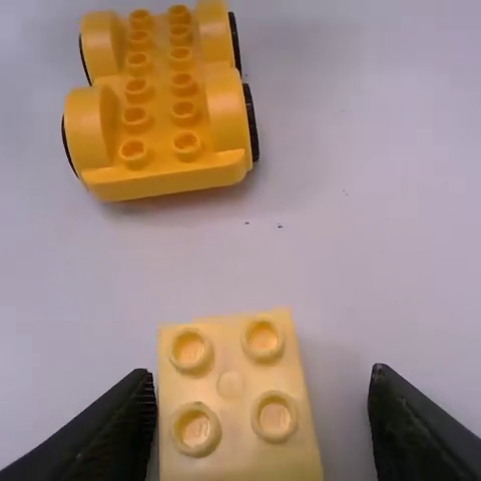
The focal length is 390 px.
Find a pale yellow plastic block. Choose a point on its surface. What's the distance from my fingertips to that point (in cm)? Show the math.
Where the fingertips would meet: at (260, 389), depth ≈ 9.5 cm
Pale yellow plastic block: at (234, 415), depth ≈ 8.0 cm
Forward = object depth - fingertip depth = 8.0 - 9.5 = -1.5 cm
Right of the fingertips ≈ -0.5 cm
Down from the fingertips ≈ 0.0 cm
Distance = √(forward² + right² + down²) = √((-1.5)² + (-0.5)² + 0.0²) = 1.6 cm
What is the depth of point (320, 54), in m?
0.18
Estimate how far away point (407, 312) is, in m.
0.11
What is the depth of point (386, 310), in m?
0.11
